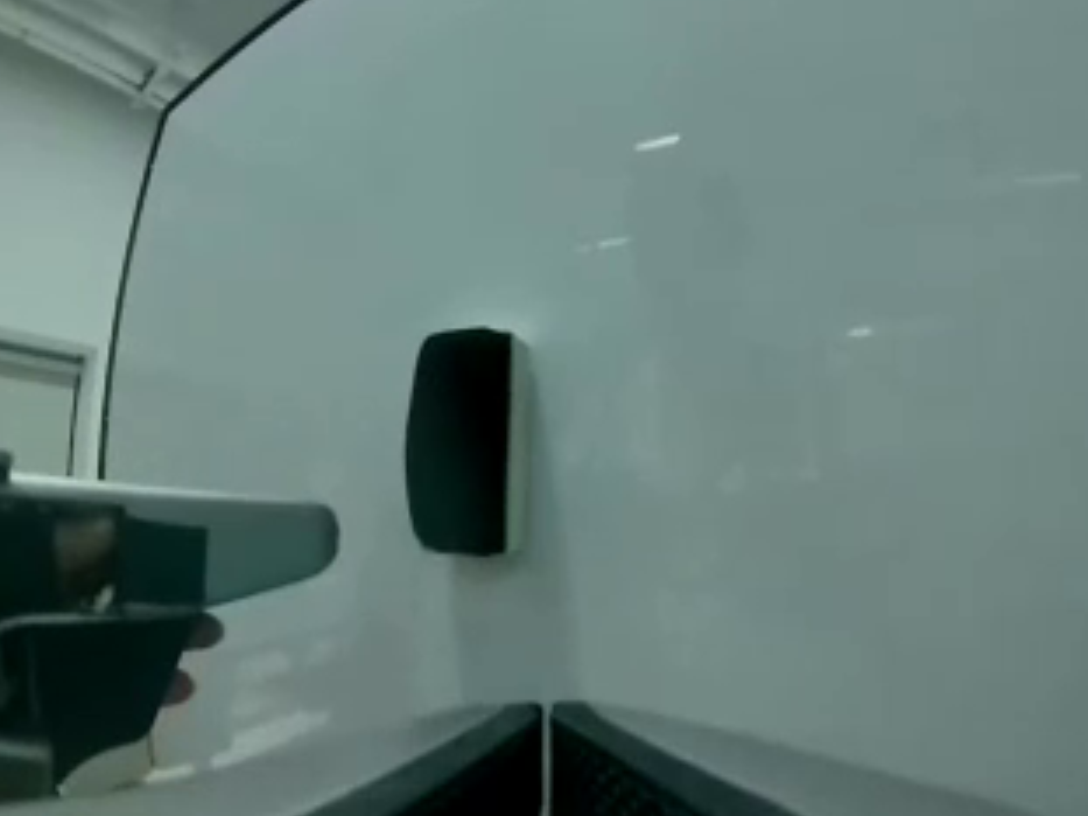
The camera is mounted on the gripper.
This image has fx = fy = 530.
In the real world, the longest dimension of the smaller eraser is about 10.8 cm.
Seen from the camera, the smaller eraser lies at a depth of 24.8 cm.
